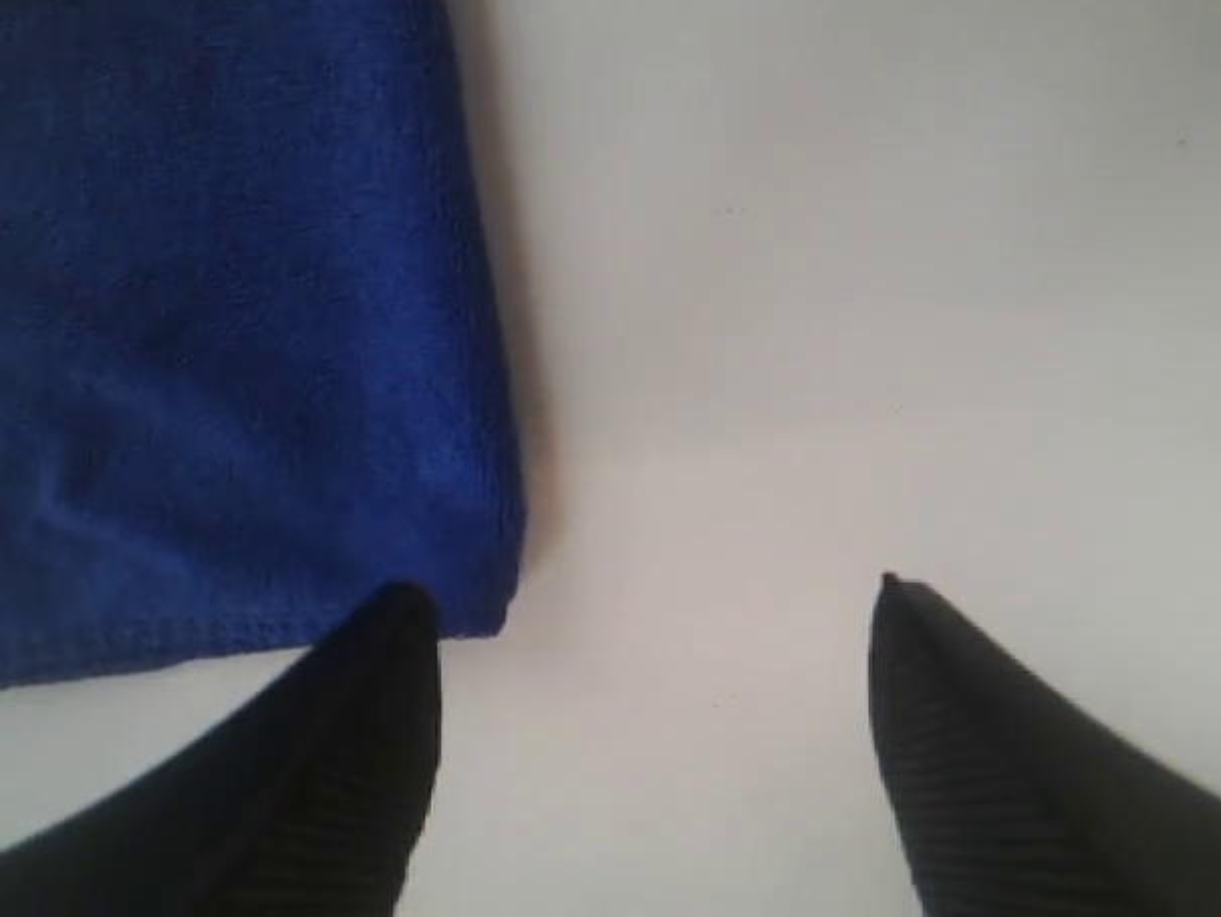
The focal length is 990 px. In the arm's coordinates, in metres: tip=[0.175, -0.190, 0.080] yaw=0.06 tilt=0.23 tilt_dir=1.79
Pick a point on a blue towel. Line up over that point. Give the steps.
Blue towel: at (256, 428)
Spot straight below the gripper: (663, 515)
Offset right in the picture ≈ -0.076 m
Offset up in the picture ≈ 0.016 m
Picture right, in the arm's axes = (cos(yaw), sin(yaw)) = (cos(0.06), sin(0.06)) = (0.998, 0.060)
Picture up, in the arm's axes = (-sin(yaw), cos(yaw)) = (-0.060, 0.998)
Move = offset right * picture right + offset up * picture up = -0.076 * (0.998, 0.060) + 0.016 * (-0.060, 0.998) = (-0.077, 0.011) m
New position = tip + move = (0.175, -0.190) + (-0.077, 0.011) = (0.098, -0.179) m
Length of the move = sqrt((-0.077)^2 + 0.011^2) = 0.078 m
Lined up before the move (within 0.02 m)? 0.078 >= 0.02, so no
